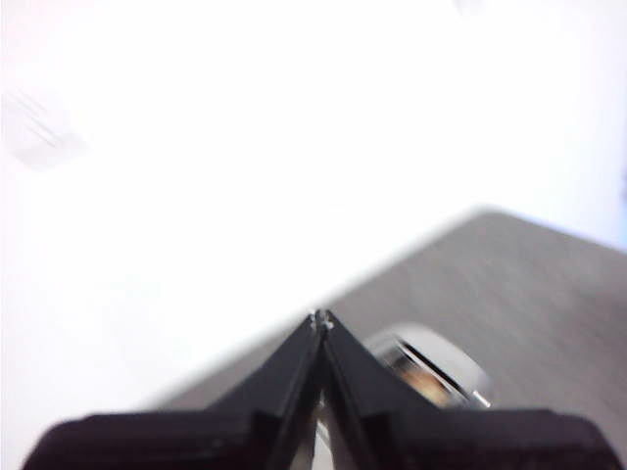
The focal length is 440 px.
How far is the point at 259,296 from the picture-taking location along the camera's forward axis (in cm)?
91.1

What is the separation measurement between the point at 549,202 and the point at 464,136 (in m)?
0.328

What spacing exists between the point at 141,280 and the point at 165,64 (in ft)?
1.171

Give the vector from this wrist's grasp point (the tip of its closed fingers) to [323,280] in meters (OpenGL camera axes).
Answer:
(0.007, -0.074, -0.862)

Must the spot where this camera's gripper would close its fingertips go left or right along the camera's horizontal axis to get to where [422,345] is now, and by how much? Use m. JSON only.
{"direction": "right", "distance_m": 0.129}

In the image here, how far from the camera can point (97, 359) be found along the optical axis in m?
0.765

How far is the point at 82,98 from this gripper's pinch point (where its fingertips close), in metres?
0.651

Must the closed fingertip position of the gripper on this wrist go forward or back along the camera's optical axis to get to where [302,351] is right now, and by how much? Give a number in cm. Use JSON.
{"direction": "back", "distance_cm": 3.0}

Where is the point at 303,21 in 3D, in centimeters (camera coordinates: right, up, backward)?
(-3.1, 37.8, -78.7)

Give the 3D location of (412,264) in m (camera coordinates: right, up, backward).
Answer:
(0.212, -0.068, -1.025)

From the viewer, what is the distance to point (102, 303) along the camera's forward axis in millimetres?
742

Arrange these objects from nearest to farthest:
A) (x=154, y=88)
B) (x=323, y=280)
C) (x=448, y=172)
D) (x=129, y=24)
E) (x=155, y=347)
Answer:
1. (x=129, y=24)
2. (x=154, y=88)
3. (x=155, y=347)
4. (x=323, y=280)
5. (x=448, y=172)

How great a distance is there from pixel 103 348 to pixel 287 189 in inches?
16.97

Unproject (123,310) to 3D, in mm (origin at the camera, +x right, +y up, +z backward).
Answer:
(-337, -129, -765)

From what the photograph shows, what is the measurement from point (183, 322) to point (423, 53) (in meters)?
0.739

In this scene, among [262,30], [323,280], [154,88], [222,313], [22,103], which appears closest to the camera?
[22,103]

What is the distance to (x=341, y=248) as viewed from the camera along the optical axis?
3.272 ft

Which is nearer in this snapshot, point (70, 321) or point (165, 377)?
point (70, 321)

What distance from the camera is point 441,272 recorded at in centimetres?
98.0

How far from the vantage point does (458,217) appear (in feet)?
3.811

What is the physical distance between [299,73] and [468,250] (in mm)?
550

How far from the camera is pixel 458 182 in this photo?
114.9cm

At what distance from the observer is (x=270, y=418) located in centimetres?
6.7

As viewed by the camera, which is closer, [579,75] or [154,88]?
[154,88]

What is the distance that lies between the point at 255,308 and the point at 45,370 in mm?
371

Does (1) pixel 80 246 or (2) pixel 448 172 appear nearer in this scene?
(1) pixel 80 246

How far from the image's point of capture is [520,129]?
1.098 metres
